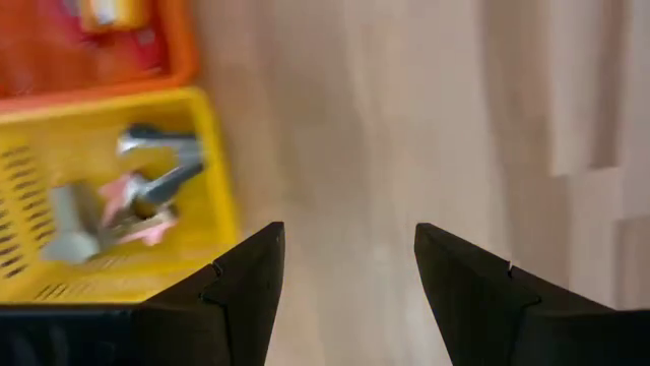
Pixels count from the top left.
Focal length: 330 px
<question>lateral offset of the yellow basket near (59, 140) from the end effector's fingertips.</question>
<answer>0.185 metres to the left</answer>
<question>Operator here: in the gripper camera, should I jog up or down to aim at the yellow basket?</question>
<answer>up</answer>
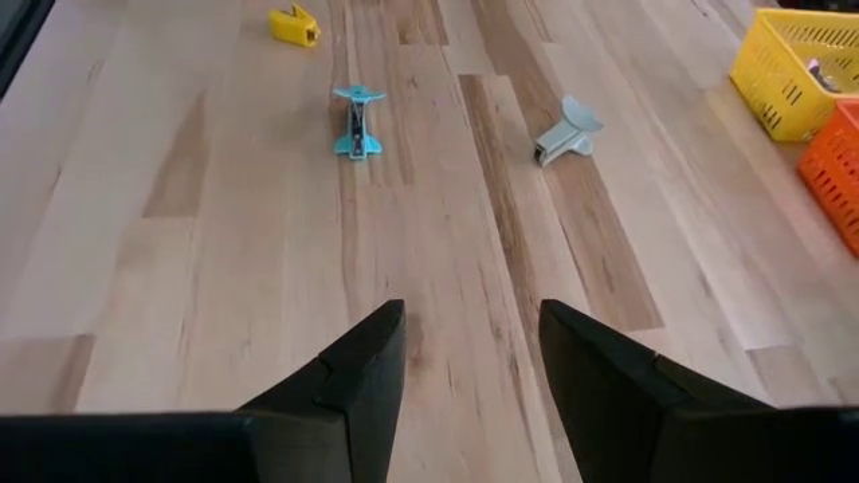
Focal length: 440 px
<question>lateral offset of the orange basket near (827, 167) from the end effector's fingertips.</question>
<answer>0.277 metres to the right</answer>
